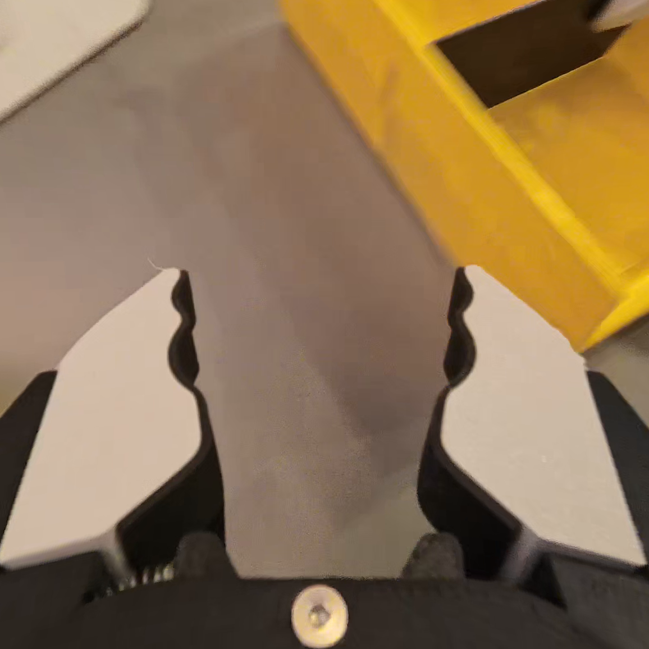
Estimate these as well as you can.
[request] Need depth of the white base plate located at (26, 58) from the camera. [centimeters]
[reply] That's 28.1 centimeters.
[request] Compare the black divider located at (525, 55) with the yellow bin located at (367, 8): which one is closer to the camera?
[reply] The yellow bin is closer to the camera.
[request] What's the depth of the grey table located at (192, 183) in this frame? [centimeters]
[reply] Estimated at 26.6 centimeters.
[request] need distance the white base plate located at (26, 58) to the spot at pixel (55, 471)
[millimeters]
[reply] Somewhere around 325 millimeters.
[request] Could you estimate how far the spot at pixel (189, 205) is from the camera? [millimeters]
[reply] Depth: 262 millimeters.
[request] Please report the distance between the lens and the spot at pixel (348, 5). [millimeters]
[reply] Its depth is about 207 millimeters.
